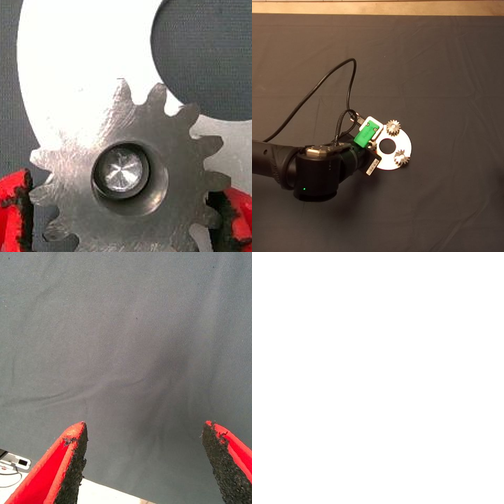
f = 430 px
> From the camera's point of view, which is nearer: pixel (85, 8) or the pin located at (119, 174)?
The pin located at (119, 174)
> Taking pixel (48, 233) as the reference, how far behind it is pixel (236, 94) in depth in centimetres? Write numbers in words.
Six centimetres
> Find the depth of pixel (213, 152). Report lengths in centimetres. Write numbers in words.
Nine centimetres
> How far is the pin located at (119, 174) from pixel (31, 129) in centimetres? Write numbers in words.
Five centimetres
